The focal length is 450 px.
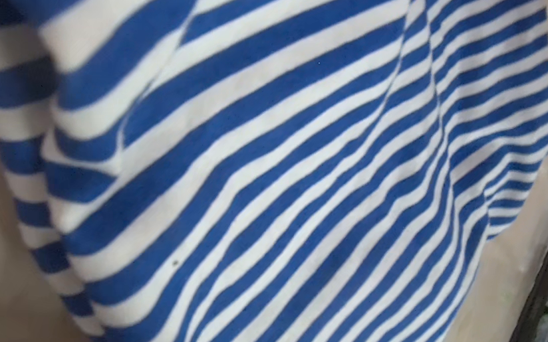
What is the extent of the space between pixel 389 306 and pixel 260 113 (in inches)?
3.89

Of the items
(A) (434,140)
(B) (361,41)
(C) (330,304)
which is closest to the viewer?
(B) (361,41)

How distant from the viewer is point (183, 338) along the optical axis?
86mm

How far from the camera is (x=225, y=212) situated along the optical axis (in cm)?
9.4

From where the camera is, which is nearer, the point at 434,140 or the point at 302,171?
the point at 302,171

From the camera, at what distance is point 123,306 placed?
0.237 ft

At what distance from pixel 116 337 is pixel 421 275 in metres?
0.131

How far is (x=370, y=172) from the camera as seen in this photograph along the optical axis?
0.469 feet

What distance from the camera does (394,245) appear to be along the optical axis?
0.162 meters

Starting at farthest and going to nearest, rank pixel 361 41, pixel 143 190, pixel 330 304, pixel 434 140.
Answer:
pixel 434 140, pixel 330 304, pixel 361 41, pixel 143 190

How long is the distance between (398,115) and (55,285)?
112 millimetres

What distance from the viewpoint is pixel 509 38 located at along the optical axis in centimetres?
19.0

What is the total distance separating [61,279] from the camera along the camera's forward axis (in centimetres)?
7.4

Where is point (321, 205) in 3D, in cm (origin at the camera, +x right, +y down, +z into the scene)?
(1.1, 0.8, 12.7)

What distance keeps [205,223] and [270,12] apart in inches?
1.55

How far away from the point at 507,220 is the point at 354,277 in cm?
11.7

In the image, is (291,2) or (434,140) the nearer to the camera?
(291,2)

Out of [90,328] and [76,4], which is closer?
[76,4]

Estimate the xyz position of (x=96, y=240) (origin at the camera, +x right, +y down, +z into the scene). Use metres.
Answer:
(-0.028, 0.010, 0.067)

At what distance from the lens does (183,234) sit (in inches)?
3.25

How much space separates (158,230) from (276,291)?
51 millimetres

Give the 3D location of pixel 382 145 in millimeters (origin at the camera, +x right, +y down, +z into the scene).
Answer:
(30, -7, 146)

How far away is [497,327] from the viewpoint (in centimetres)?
44.8
